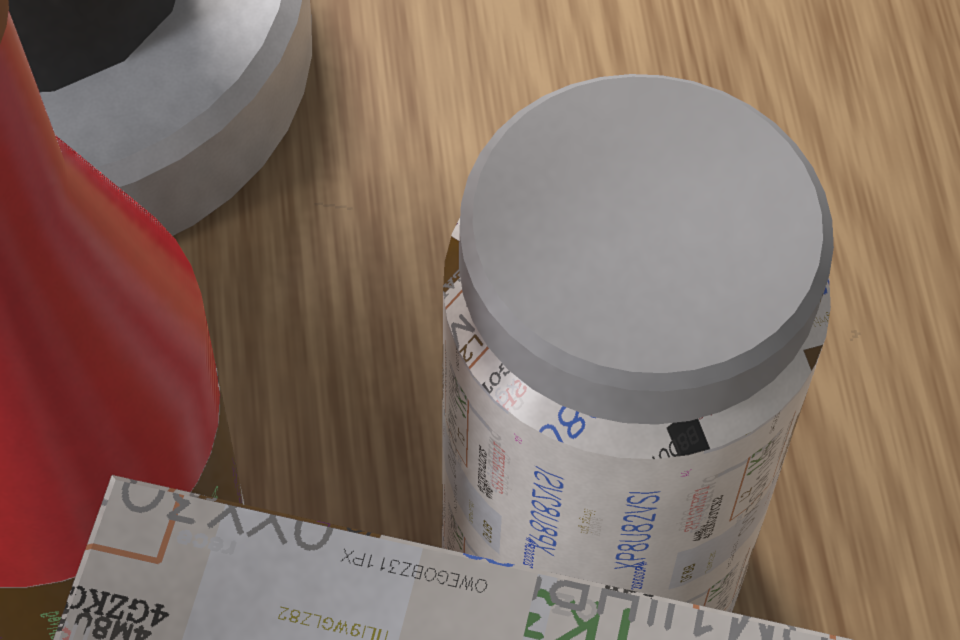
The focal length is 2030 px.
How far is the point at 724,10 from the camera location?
0.51 meters

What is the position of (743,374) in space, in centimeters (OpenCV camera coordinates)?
(4.0, 0.8, 30.5)

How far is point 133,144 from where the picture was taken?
44.1 cm

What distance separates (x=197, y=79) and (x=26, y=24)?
4.1cm

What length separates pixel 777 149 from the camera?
12.69 inches

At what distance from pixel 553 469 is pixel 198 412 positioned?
0.198ft

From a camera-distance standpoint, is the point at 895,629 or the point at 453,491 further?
the point at 895,629

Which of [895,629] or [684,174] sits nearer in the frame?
[684,174]

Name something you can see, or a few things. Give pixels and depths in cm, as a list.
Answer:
- jar [630, 335]: 30.5 cm

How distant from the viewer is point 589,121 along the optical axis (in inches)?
12.77

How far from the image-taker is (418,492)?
1.443 ft

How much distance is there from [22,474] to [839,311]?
236mm

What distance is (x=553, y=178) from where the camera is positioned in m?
0.32

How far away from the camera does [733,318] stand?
0.31 metres

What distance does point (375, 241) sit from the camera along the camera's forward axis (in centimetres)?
47.1

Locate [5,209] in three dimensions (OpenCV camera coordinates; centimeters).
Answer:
(-5.8, -1.4, 25.0)

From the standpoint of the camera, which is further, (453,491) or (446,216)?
(446,216)

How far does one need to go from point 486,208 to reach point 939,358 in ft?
0.58
